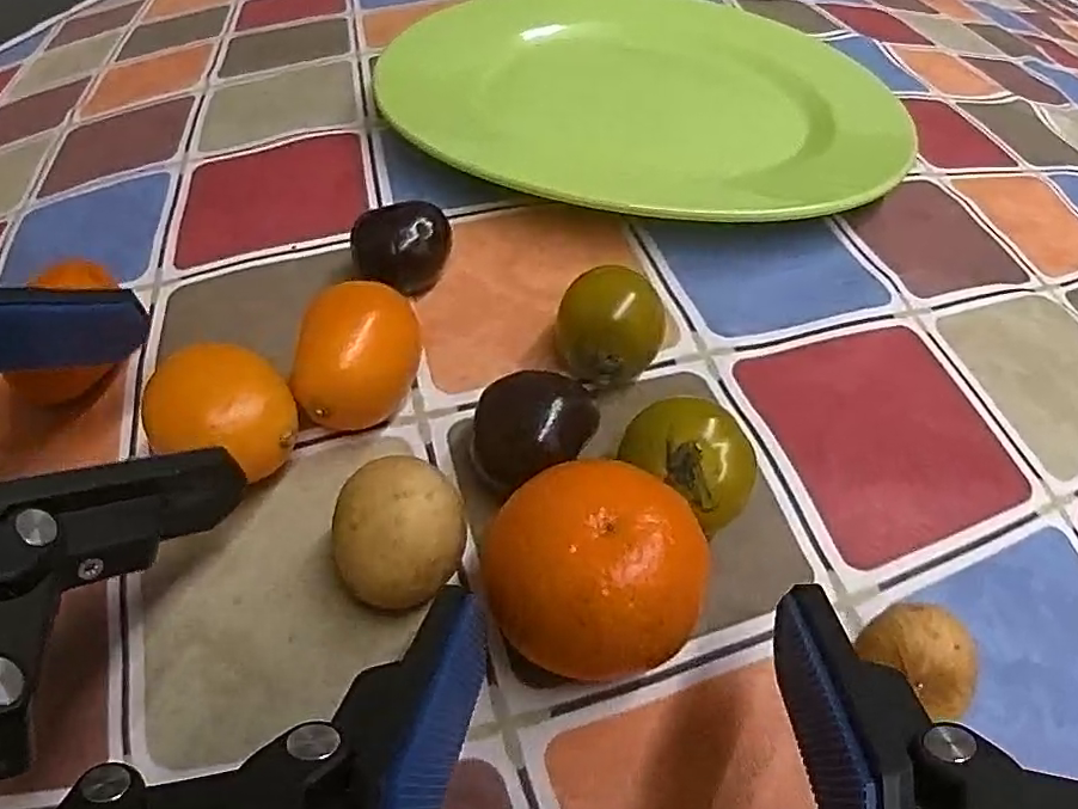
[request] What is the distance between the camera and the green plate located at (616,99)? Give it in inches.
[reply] 11.2in
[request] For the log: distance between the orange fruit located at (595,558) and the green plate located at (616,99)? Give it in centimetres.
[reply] 22.4cm
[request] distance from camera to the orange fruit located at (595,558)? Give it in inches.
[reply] 4.6in
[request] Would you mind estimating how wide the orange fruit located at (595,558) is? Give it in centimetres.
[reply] 3.9cm
